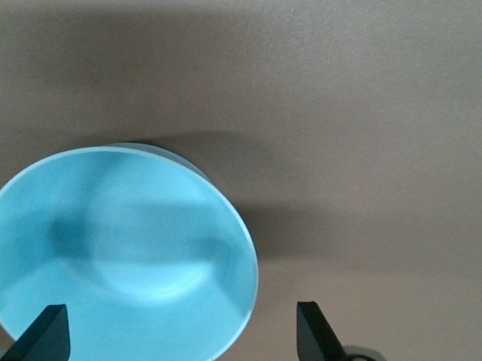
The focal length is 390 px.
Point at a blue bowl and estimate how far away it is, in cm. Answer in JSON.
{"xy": [111, 265], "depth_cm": 21.1}
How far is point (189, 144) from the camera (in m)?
0.191
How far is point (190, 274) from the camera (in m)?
0.211
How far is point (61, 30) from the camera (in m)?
0.173
